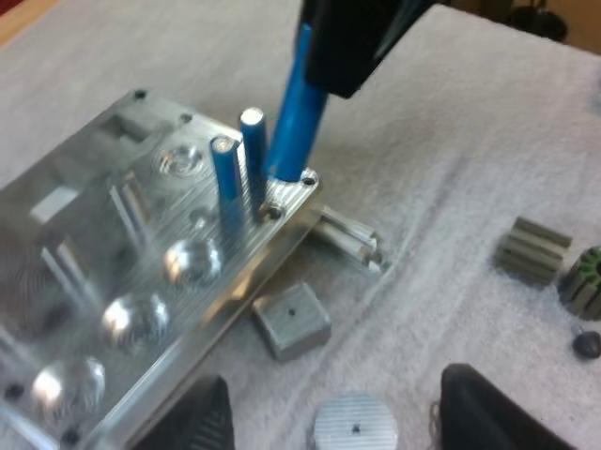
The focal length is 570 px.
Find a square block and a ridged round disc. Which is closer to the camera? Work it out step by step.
Square block: pixel (293, 319), depth: about 37.8 cm
Ridged round disc: pixel (353, 421), depth: about 34.0 cm
Depths: 34.0 < 37.8
Answer: ridged round disc
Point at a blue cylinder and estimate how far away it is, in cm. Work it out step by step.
Pixel: (305, 100)
Endpoints: (284, 100), (323, 110)
Size in pixels = sqrt((323 - 284)^2 + (110 - 100)^2) = 40 px
Actual size: about 1.6 cm
Depth = focal length * actual size / size in pixels = 570 * 1.6 / 40 = 22.8 cm
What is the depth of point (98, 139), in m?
0.43
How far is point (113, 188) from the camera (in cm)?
35.1
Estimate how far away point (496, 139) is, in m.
0.51
